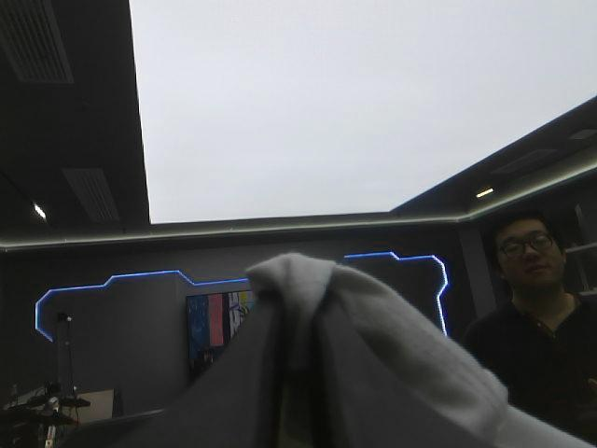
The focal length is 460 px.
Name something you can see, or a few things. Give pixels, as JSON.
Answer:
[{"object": "T-shirt", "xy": [392, 345]}]

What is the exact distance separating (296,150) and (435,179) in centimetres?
121.9

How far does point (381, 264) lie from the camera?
206.87 inches

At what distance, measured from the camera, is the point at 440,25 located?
183.4cm

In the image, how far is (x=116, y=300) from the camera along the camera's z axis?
4.24 m

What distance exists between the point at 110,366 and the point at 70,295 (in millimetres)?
777

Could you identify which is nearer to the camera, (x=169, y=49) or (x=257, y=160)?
(x=169, y=49)

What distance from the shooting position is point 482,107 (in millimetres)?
2475

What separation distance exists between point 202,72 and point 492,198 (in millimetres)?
3900

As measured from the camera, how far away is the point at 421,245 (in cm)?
547.1

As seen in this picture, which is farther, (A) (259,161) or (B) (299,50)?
(A) (259,161)

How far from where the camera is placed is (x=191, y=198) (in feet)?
11.53

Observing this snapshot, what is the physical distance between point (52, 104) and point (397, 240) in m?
4.10

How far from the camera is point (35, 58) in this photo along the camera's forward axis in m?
1.95

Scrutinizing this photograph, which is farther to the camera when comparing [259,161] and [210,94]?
[259,161]

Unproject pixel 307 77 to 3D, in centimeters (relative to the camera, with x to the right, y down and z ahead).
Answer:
(5.8, -56.9, 211.6)

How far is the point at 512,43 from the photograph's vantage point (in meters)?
1.96

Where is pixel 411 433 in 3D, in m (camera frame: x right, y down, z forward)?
(0.015, 0.030, 0.061)
